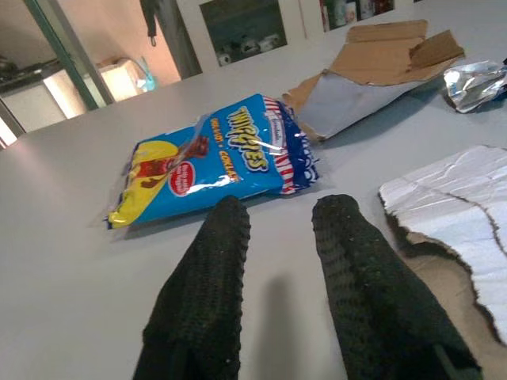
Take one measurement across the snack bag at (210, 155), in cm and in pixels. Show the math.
Real size: about 13.6 cm
Endpoints: (128, 172), (306, 137)
Size in the image = sqrt((306 - 128)^2 + (172 - 137)^2) = 181 px
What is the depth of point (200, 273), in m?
0.07
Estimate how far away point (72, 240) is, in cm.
24.8
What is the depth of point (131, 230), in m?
0.23
